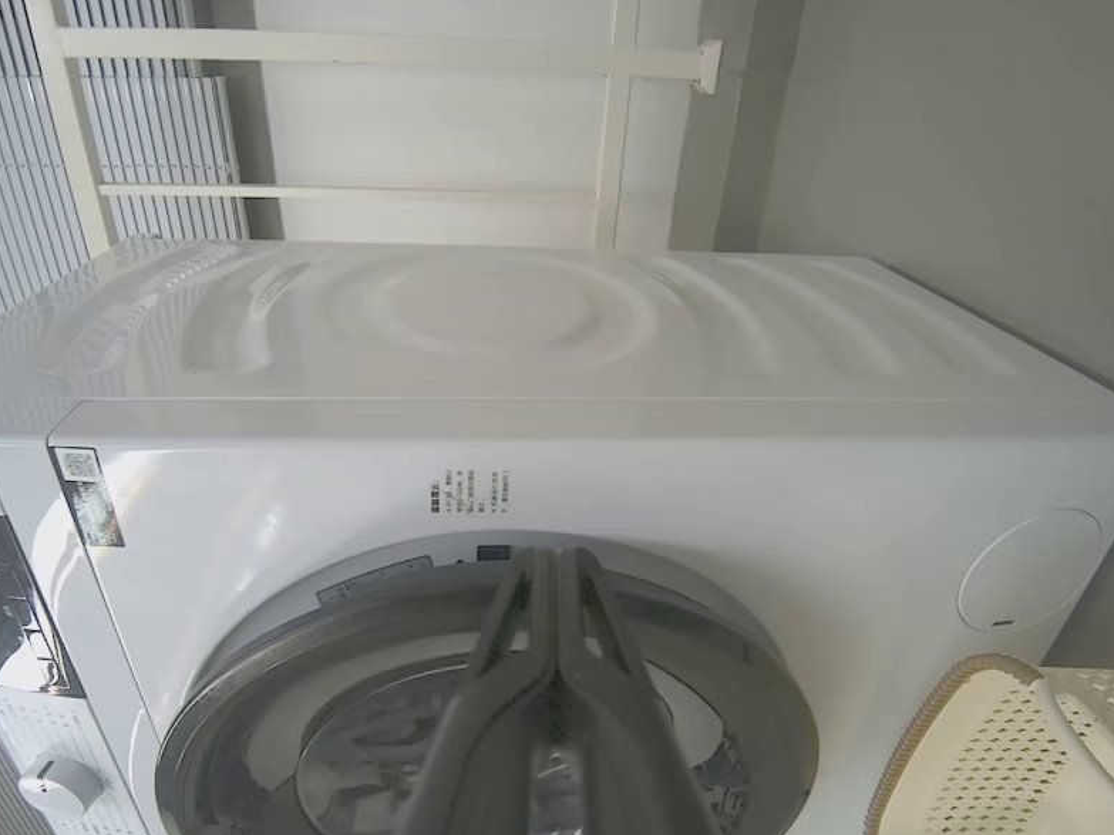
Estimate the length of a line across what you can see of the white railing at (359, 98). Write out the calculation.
Physical size ≈ 88.2 cm
Opposite edges: (49, 98), (628, 98)
Apparent size = 628 − 49 = 579 px
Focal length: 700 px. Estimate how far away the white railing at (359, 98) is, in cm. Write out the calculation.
Distance from the camera = focal length × physical size ÷ apparent size = 700 × 88.2 ÷ 579 = 106.6 cm
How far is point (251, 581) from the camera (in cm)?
42.9
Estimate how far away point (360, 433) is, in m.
0.41
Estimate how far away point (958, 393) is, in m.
0.48
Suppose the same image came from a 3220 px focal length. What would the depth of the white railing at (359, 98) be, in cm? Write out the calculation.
Distance from the camera = focal length × physical size ÷ apparent size = 3220 × 88.2 ÷ 579 = 490.5 cm
